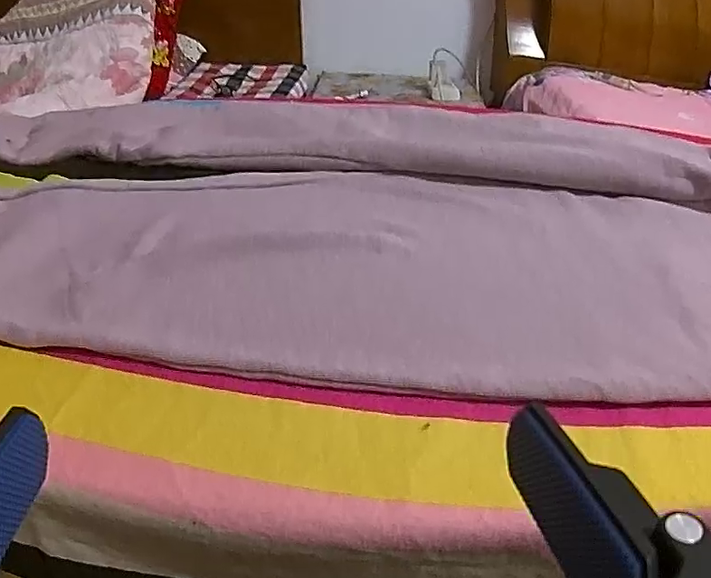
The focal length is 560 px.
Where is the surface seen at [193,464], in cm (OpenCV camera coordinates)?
(-6.0, 6.8, 20.0)

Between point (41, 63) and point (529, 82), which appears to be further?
point (529, 82)

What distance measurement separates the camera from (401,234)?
0.348 m

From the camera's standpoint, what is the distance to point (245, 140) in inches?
18.03

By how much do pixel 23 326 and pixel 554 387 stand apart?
0.844 ft

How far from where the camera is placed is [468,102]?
143.0 cm

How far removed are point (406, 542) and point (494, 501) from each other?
0.036 meters

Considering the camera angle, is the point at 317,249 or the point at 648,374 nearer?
the point at 648,374

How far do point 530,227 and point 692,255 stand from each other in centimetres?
12.2

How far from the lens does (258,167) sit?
43.5cm

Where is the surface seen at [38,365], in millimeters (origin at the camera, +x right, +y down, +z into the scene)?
(-151, 39, 238)

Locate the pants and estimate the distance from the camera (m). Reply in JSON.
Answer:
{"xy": [327, 278], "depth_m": 0.302}

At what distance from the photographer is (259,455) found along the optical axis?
20.7cm

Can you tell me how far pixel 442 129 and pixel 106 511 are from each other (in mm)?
430

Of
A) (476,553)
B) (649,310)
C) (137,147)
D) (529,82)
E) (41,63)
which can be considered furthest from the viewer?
(529,82)

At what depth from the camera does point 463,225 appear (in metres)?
0.366

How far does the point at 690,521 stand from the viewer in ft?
0.231

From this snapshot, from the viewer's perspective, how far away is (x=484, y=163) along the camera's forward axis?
1.394ft

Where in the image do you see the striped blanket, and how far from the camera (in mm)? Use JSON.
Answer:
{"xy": [281, 439], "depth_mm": 215}
